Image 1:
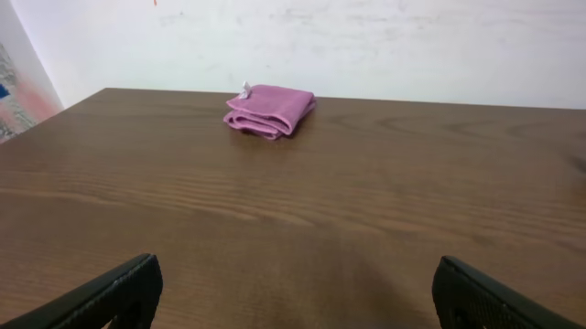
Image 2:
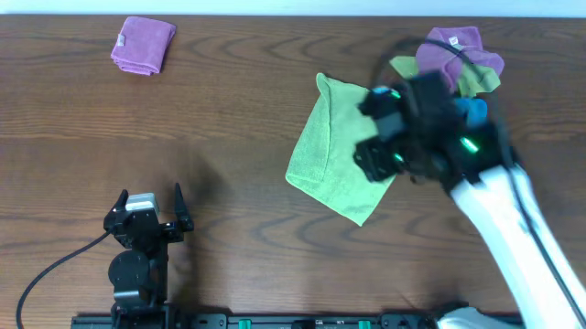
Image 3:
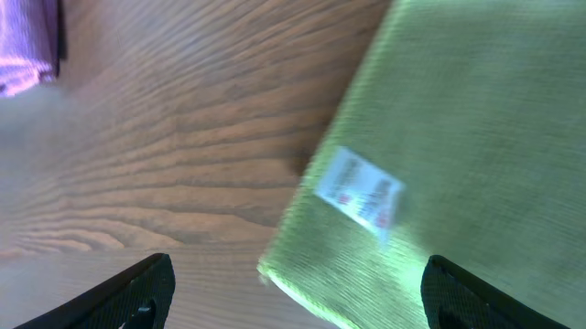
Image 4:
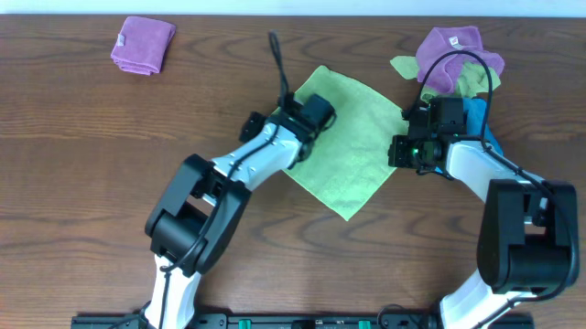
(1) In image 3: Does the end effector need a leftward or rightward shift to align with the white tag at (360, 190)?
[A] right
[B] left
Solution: A
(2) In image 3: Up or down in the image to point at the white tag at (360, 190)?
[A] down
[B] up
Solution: B
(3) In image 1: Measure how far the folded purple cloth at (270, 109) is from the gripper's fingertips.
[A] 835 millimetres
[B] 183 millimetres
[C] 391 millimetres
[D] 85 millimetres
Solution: C
